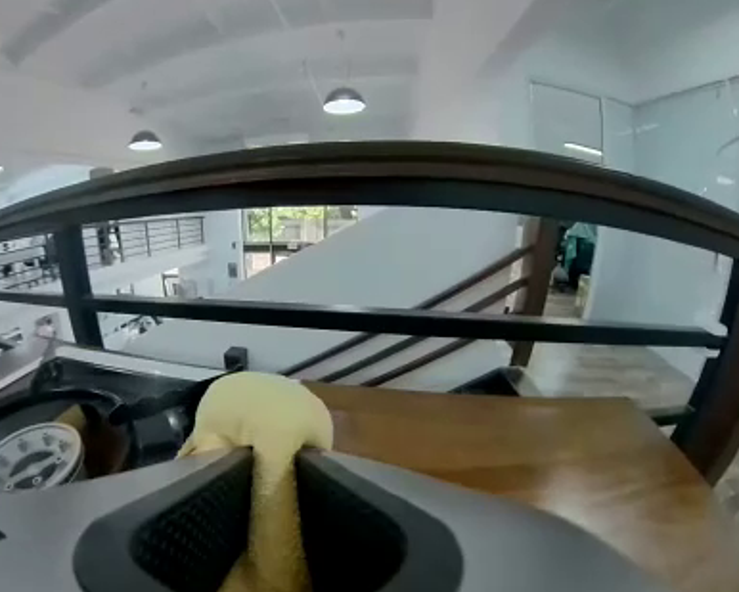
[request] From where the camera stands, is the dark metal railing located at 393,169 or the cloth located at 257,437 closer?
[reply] The cloth.
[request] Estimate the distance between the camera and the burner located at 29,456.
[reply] 73 mm.
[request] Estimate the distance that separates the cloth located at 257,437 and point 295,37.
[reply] 4955 mm.
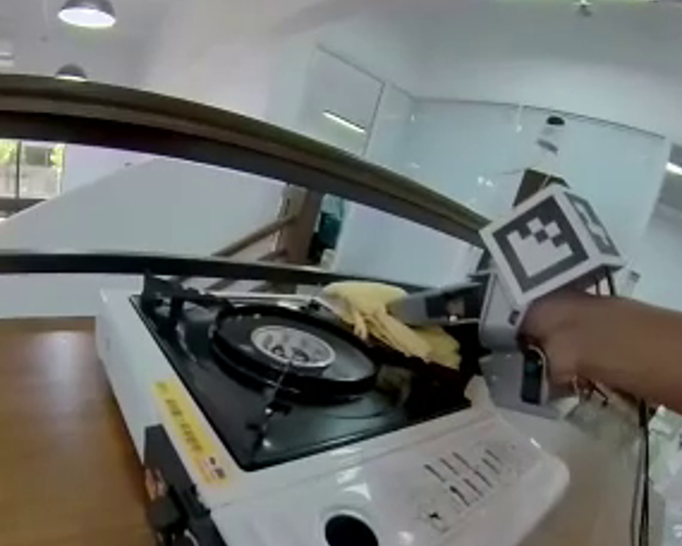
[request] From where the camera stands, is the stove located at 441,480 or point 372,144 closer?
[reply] The stove located at 441,480.
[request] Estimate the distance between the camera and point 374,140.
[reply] 4351 mm.
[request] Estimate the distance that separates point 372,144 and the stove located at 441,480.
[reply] 4484 mm.
